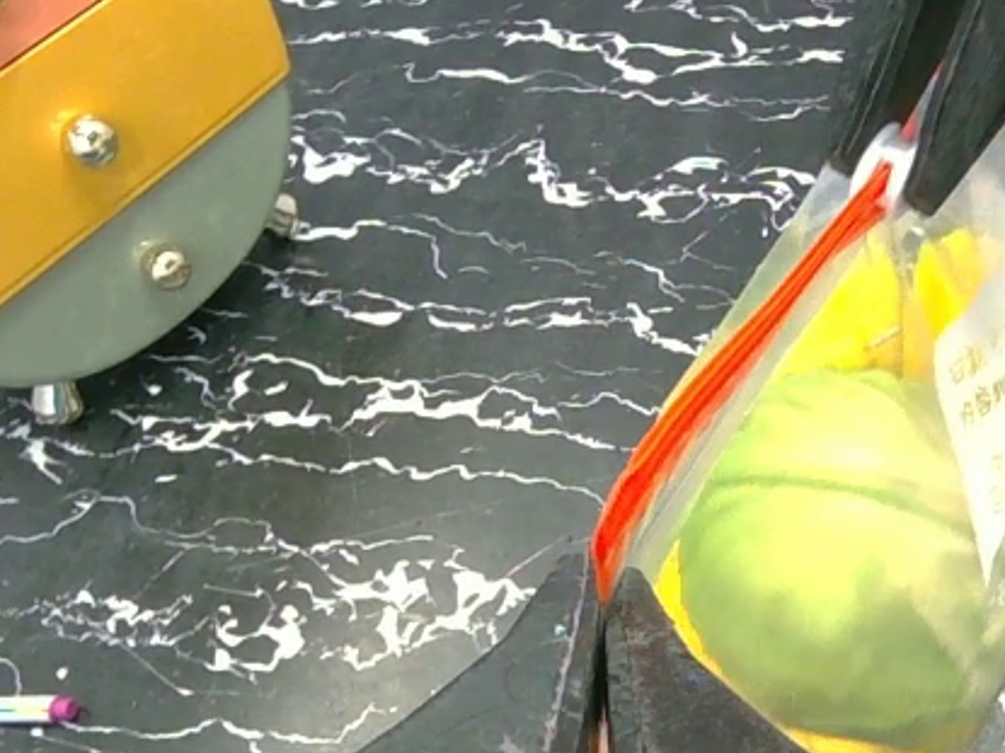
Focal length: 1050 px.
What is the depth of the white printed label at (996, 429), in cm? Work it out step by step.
True size ~ 6.3 cm
Endpoints: (989, 572), (1004, 277)
Size in pixels = sqrt((1004 - 989)**2 + (572 - 277)**2) = 295 px
Distance from the camera = focal length * true size / size in pixels = 1050 * 6.3 / 295 = 22.4 cm
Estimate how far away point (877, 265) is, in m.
0.196
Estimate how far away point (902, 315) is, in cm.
20.2
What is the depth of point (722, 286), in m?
0.532
